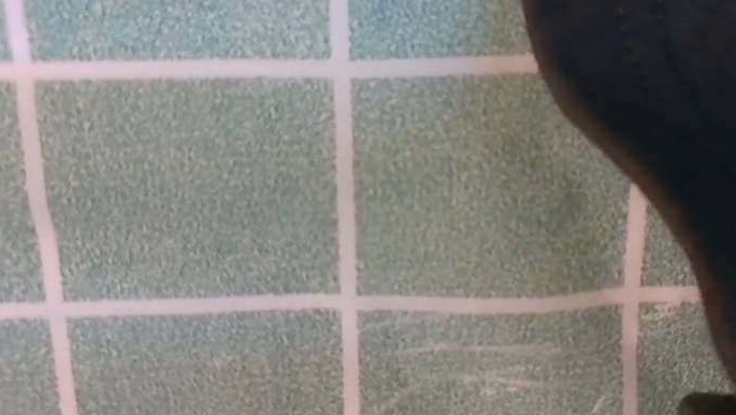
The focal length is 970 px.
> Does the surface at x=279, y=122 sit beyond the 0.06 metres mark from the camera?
yes
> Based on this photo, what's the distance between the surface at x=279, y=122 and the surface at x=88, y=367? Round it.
0.05 metres
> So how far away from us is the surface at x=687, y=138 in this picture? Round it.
0.14 metres
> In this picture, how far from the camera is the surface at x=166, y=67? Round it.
0.15 metres
